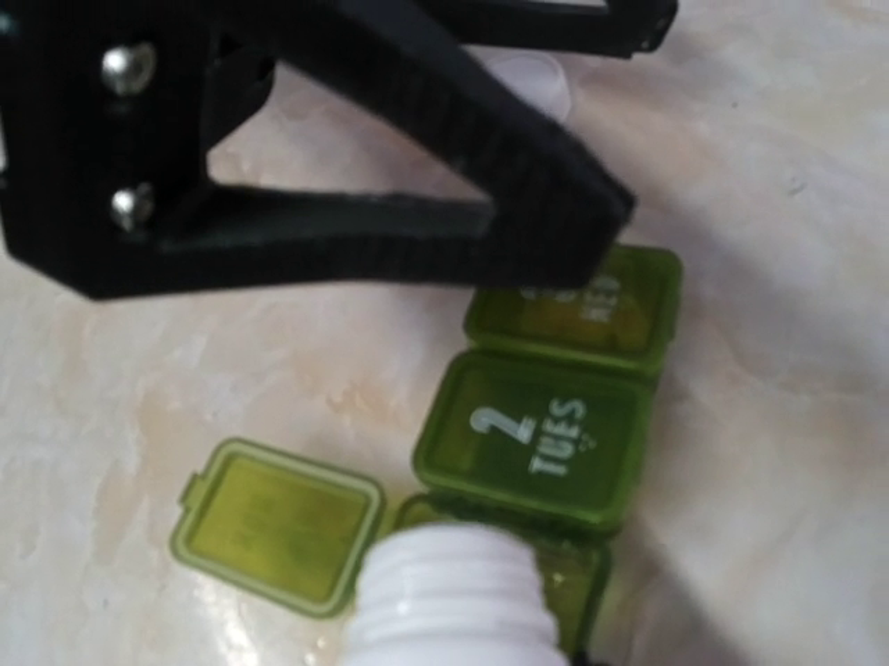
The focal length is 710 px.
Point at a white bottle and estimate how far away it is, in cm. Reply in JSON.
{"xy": [449, 593], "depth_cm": 8.7}
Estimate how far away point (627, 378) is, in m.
0.125
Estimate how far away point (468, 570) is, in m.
0.089
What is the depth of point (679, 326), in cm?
15.4
